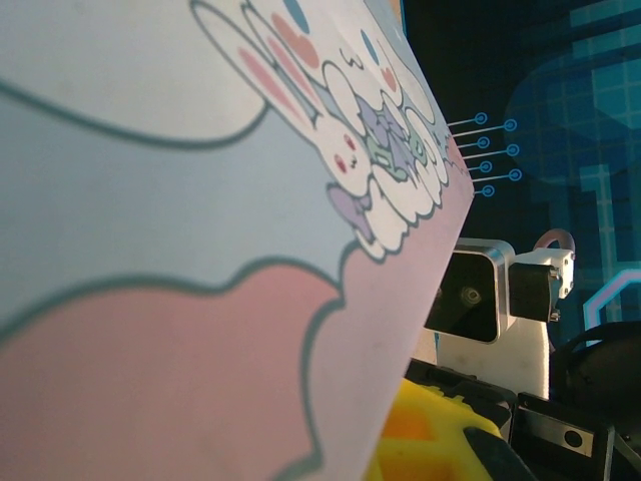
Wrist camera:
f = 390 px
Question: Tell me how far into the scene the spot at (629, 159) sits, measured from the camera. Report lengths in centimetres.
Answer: Roughly 51.1 cm from the viewpoint.

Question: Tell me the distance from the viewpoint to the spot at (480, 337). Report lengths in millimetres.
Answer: 173 mm from the camera.

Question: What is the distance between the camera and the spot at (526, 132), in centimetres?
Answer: Roughly 56.2 cm from the viewpoint.

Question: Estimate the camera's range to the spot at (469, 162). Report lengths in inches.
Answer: About 23.6 in from the camera.

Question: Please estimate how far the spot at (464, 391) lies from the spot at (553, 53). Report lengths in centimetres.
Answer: About 56.3 cm.

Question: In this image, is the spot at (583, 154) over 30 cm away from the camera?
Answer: Yes.

